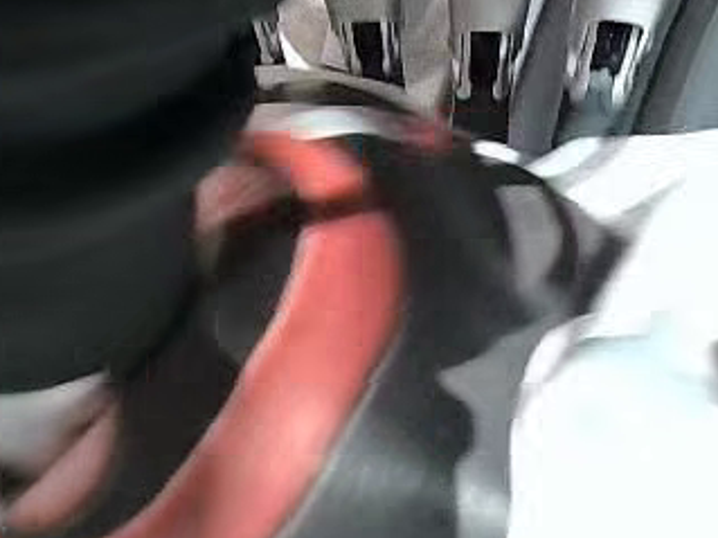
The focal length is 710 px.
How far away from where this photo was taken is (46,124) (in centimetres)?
5.7

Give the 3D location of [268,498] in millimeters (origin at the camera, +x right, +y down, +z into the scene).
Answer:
(-10, 26, 80)

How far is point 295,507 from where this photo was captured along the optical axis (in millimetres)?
80

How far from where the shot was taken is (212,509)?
8.0 cm

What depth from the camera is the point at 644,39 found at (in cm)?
12.6

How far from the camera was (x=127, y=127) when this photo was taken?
61mm

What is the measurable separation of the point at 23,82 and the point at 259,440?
0.045 metres

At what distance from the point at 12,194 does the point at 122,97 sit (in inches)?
0.47

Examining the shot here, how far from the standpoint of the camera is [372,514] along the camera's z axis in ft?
0.261

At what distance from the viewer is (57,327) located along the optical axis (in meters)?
0.073

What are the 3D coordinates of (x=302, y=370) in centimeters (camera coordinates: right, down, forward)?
(-0.7, 1.2, 8.3)

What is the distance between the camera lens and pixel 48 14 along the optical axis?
0.051 meters

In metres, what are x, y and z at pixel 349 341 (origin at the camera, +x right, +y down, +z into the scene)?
(-0.001, 0.009, 0.084)

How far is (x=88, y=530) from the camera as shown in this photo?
8.2 centimetres

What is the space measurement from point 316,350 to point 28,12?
4.6 centimetres
